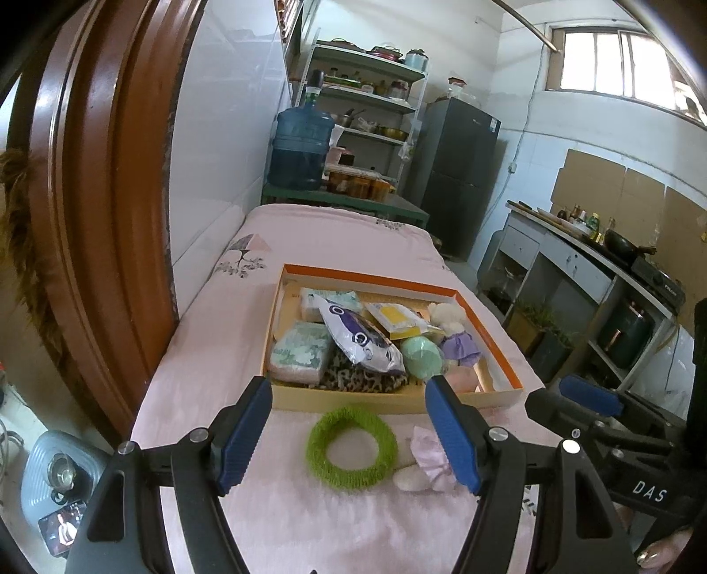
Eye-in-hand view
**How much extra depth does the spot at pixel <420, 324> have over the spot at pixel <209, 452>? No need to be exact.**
approximately 24 cm

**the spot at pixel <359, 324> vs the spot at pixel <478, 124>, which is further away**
the spot at pixel <478, 124>

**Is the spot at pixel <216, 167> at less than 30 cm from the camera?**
no

